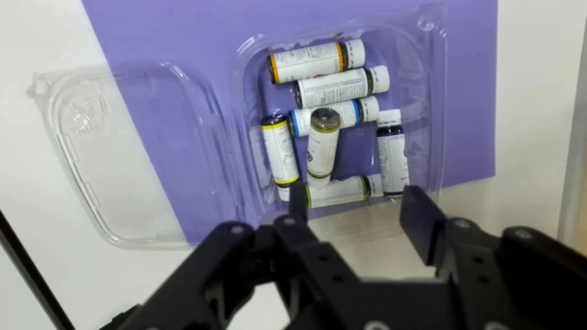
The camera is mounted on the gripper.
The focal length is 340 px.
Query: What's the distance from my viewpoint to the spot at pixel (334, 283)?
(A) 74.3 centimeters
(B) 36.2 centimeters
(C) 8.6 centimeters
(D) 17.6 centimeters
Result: C
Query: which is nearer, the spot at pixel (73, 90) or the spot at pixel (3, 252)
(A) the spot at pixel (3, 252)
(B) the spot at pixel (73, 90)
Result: B
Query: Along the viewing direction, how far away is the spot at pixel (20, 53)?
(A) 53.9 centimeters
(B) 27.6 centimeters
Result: B
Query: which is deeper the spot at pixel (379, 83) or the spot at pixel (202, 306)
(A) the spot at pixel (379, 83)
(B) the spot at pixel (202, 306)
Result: A
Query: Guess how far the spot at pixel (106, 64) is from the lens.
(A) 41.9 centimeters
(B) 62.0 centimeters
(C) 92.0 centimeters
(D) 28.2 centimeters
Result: D
